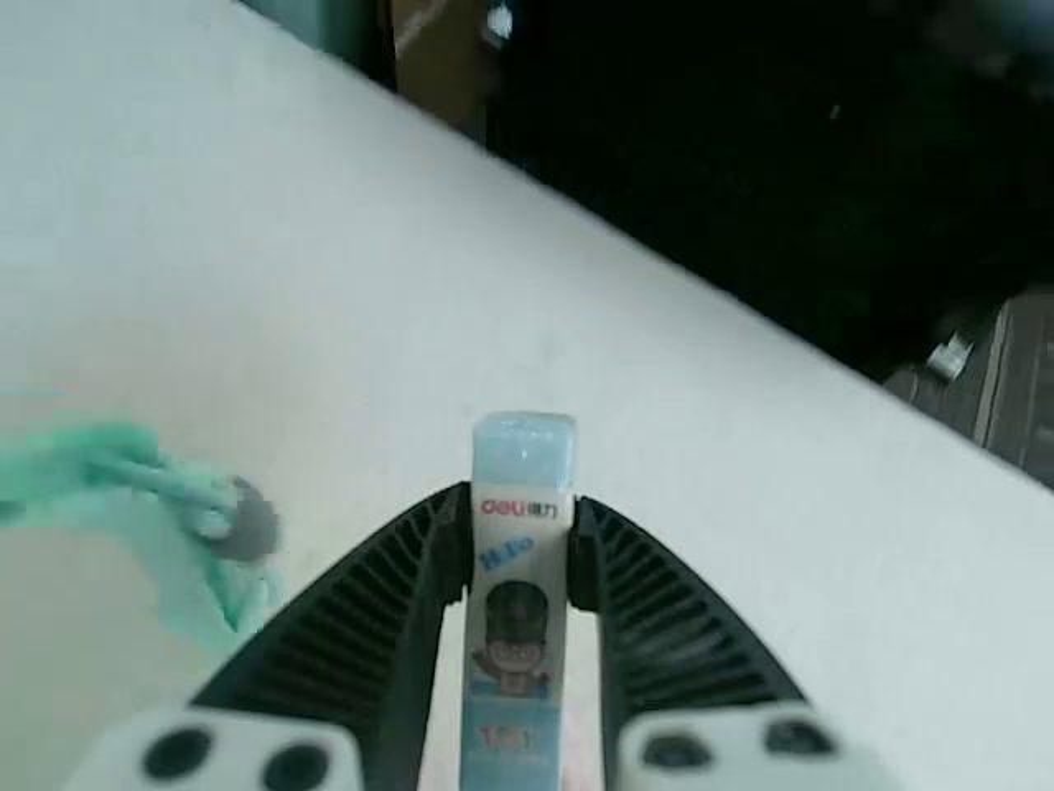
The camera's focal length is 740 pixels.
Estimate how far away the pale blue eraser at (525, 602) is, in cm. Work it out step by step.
Physical span ≈ 1.7 cm
Edge pixels: (467, 600), (564, 604)
Span in the image = √((564 - 467)² + (604 - 600)²) = 97 px
Distance from the camera = focal length · physical span / span in the image = 740 · 1.7 / 97 = 13.0 cm
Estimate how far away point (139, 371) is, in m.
0.343
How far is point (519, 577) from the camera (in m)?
0.127
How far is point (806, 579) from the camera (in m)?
0.382
